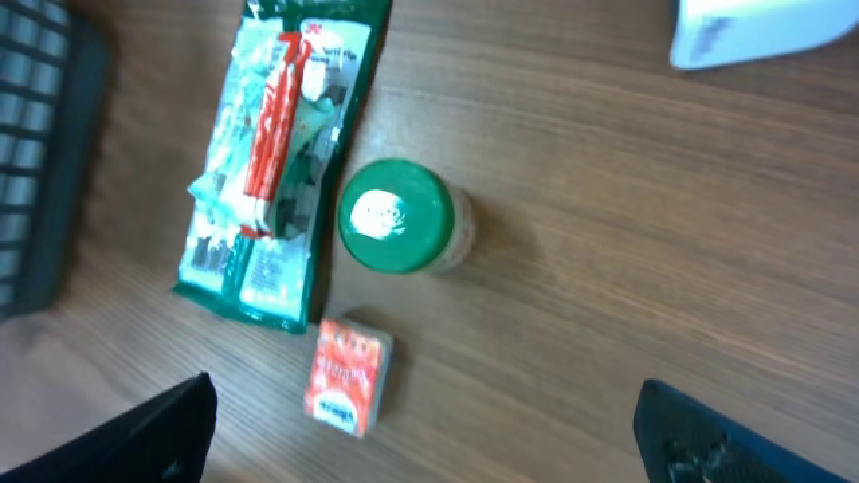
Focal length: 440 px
Which horizontal direction in the frame leads the green-lidded jar at pixel (407, 227) to the green package at pixel (248, 277)?
A. right
B. left
=> B
With the green-lidded jar at pixel (407, 227) as the destination, does the green package at pixel (248, 277) travel closer to the camera or farther from the camera?
A. farther
B. closer
=> B
The green package at pixel (248, 277) is the target. Which way does the white scanner at pixel (732, 31) have to move in the image to reach it, right or left?
A. left
B. right
=> A
In the image, going from the white scanner at pixel (732, 31) to the green-lidded jar at pixel (407, 227), is the direction up or down?
A. down
B. up
=> A
